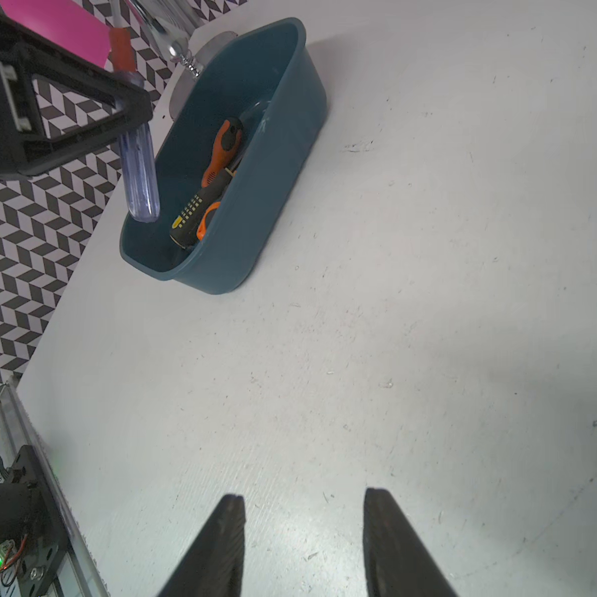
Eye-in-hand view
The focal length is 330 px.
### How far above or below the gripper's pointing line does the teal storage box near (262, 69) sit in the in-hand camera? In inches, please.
up 5.6

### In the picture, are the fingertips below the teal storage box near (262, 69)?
yes

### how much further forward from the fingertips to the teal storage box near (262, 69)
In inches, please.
14.1

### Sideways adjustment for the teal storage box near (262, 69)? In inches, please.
left 1.0

